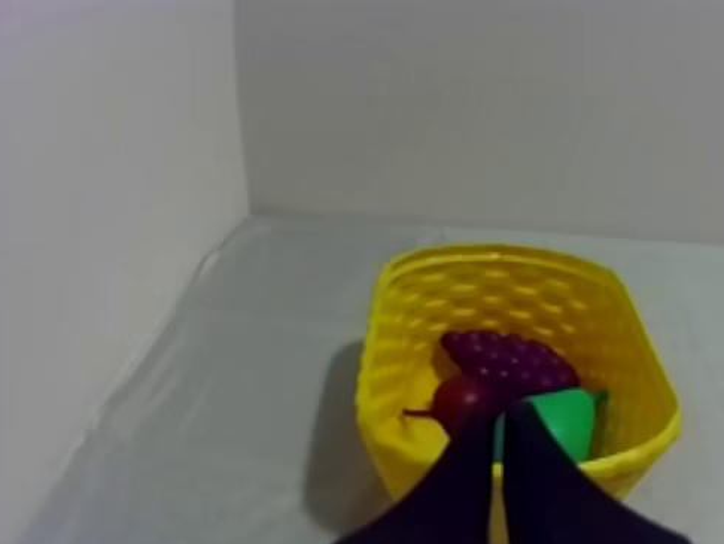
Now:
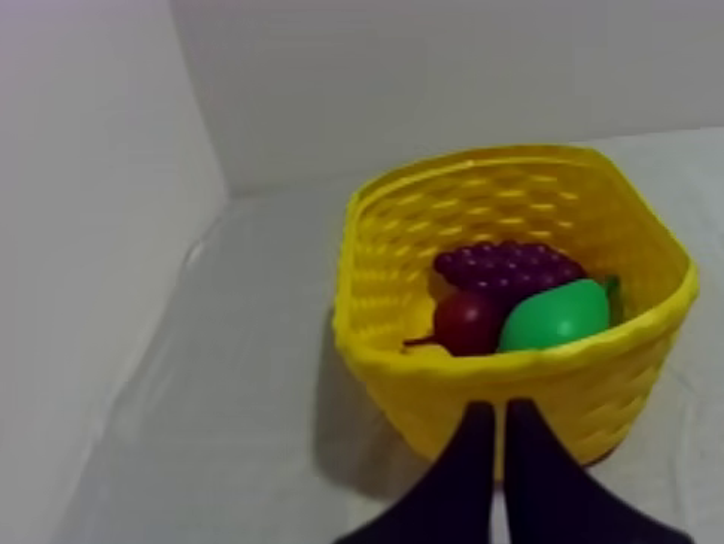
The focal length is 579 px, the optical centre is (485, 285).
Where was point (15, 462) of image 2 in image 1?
[13, 439]
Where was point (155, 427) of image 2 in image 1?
[150, 430]
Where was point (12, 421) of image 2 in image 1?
[17, 399]
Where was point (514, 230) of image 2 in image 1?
[520, 322]
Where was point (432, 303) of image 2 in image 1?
[435, 377]
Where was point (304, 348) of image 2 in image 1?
[305, 388]
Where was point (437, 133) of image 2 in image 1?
[460, 198]
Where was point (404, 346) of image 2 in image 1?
[403, 414]
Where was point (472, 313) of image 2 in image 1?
[471, 398]
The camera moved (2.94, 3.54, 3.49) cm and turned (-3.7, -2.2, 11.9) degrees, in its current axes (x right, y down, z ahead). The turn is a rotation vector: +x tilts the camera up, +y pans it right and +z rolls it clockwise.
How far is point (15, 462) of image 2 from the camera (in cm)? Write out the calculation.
Match in image 1: (13, 439)
Lens distortion: too large to triangulate
Depth ~ 30.1 cm
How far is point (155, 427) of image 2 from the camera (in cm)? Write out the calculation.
Match in image 1: (150, 430)
Lens distortion: too large to triangulate
Depth ~ 40.9 cm
